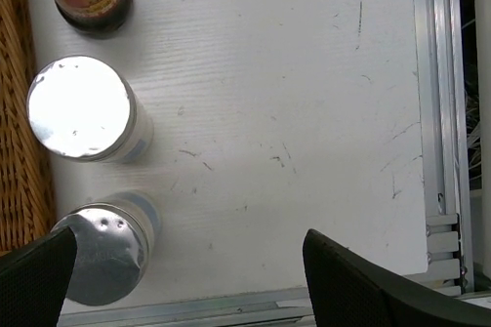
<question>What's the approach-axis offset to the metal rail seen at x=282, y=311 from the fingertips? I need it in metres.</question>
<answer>approximately 0.073 m</answer>
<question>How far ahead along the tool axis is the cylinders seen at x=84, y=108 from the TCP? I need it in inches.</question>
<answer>approximately 3.4 in</answer>
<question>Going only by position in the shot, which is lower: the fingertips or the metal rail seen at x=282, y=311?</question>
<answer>the metal rail seen at x=282, y=311</answer>
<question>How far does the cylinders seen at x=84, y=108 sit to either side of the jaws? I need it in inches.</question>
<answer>left: 2.4 in</answer>
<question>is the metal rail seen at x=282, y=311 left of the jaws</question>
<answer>no</answer>
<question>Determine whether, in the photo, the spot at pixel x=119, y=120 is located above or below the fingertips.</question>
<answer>above</answer>
